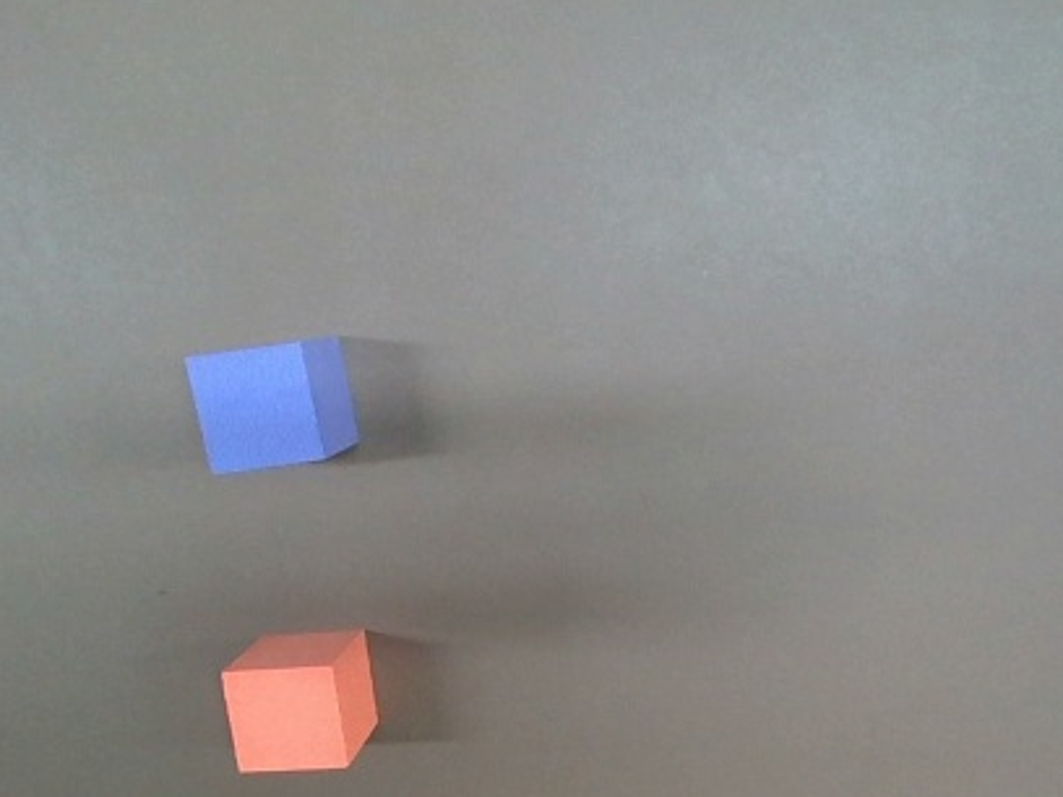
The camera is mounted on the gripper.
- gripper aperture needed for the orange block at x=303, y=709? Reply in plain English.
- The real width of the orange block at x=303, y=709 is roughly 7.9 centimeters.
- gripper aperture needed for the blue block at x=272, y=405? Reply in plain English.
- The real width of the blue block at x=272, y=405 is roughly 7.9 centimeters.
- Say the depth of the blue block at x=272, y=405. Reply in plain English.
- The blue block at x=272, y=405 is at a depth of 50.6 centimeters.
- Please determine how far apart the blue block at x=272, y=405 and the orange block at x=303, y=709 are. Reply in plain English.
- Going straight from the blue block at x=272, y=405 to the orange block at x=303, y=709 covers 16.7 centimeters.
